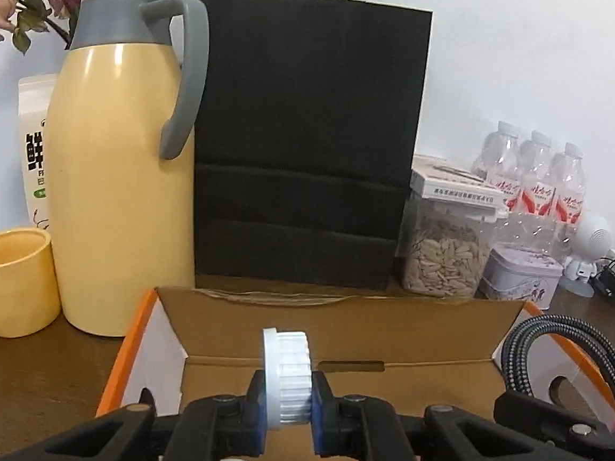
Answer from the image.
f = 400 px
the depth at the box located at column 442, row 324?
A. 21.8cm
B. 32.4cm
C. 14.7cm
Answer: B.
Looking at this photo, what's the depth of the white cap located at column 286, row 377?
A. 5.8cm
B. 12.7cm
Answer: B.
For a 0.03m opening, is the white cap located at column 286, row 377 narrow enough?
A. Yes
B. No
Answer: A.
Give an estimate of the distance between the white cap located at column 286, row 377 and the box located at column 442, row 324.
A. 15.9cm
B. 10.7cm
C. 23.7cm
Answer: C.
